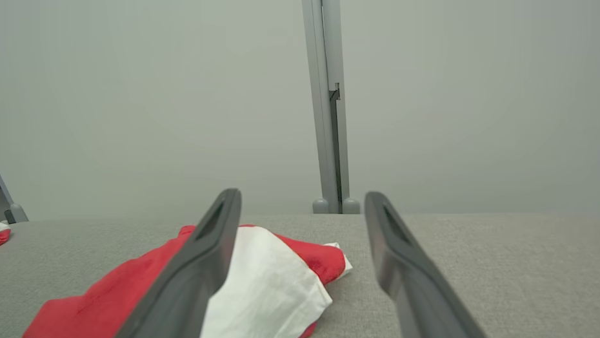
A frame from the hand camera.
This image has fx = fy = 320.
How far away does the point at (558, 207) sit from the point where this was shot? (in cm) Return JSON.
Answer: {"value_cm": 61.9}
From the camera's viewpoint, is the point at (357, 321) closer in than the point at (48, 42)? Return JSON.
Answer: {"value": true}
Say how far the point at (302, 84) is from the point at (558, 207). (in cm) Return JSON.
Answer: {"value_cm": 58.3}
